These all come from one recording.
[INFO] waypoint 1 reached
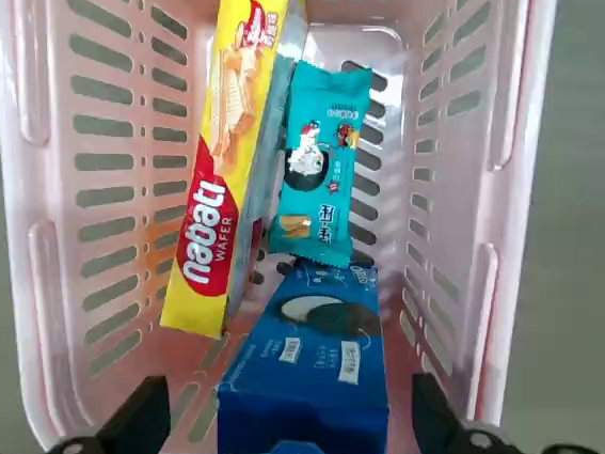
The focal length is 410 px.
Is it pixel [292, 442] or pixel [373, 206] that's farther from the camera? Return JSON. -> {"answer": "pixel [373, 206]"}
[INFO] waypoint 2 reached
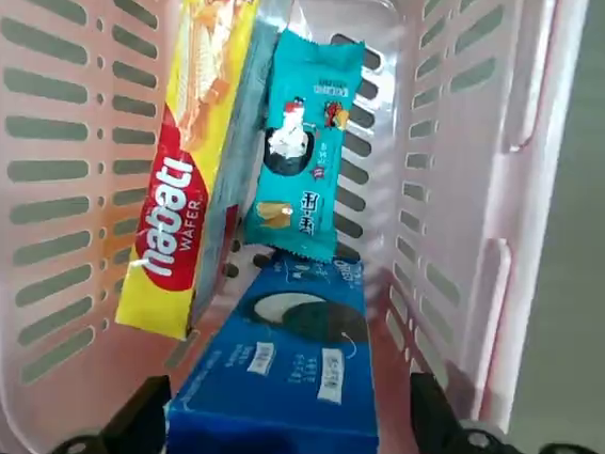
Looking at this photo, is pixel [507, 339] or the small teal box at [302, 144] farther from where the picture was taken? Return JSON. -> {"answer": "small teal box at [302, 144]"}
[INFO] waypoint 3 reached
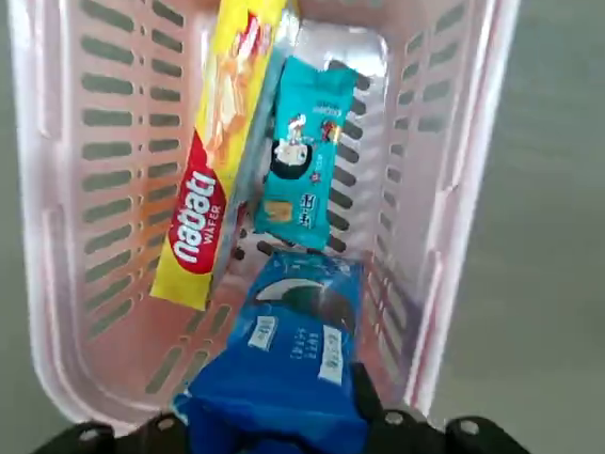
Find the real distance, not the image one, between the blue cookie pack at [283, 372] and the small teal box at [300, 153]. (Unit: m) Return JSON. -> {"answer_m": 0.182}
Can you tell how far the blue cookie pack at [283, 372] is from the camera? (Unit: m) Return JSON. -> {"answer_m": 0.135}
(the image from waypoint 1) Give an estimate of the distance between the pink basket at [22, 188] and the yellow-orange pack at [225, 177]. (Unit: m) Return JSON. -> {"answer_m": 0.084}
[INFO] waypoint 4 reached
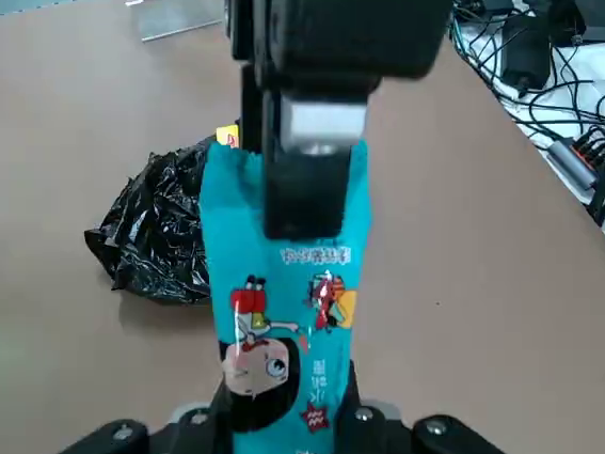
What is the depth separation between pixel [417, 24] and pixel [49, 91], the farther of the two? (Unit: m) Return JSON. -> {"answer_m": 0.760}
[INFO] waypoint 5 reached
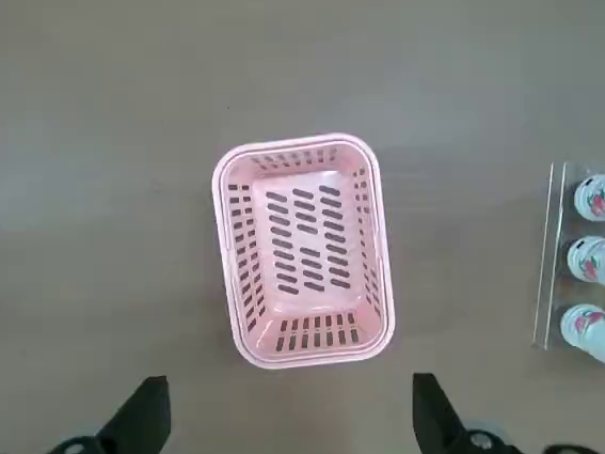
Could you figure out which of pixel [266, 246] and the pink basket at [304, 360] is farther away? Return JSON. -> {"answer": "pixel [266, 246]"}
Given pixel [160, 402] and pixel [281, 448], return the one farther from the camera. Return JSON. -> {"answer": "pixel [281, 448]"}
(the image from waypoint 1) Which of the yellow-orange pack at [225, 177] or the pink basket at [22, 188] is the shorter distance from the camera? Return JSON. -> {"answer": "pink basket"}
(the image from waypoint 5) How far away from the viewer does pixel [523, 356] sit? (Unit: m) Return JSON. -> {"answer_m": 0.642}
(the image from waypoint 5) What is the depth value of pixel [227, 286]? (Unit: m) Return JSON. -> {"answer_m": 0.498}
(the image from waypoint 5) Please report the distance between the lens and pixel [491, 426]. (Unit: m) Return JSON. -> {"answer_m": 0.654}
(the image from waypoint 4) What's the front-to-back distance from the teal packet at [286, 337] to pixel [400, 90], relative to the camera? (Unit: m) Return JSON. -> {"answer_m": 0.693}
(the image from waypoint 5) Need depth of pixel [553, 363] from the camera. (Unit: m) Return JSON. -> {"answer_m": 0.641}
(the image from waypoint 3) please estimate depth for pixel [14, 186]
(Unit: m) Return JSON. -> {"answer_m": 0.348}
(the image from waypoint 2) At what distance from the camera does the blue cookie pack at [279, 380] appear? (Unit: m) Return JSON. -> {"answer_m": 0.127}
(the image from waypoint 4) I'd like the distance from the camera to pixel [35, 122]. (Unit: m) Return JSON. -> {"answer_m": 0.790}
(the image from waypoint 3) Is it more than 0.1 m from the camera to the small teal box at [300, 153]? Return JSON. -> {"answer": true}
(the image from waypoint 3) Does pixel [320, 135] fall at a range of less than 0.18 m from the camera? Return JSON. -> {"answer": false}
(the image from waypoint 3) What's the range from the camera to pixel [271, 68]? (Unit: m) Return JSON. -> {"answer_m": 0.237}
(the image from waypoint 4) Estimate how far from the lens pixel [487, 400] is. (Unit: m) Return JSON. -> {"answer_m": 0.513}
